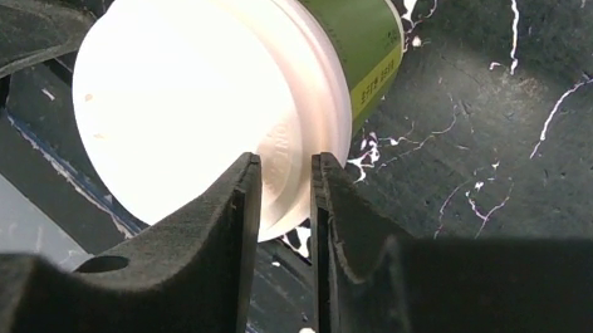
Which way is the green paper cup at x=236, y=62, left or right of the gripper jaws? left
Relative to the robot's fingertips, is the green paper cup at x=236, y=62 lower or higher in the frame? higher
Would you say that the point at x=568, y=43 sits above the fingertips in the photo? yes
